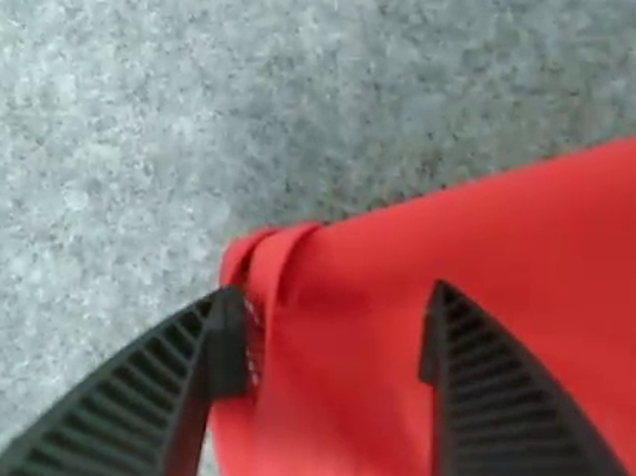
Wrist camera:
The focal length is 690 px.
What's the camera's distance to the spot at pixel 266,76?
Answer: 14.6 cm
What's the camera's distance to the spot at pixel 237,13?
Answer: 14.6 cm
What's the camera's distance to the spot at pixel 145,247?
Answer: 15.4 cm
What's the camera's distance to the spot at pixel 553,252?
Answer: 12.9 cm
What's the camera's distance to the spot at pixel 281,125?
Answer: 14.6 cm
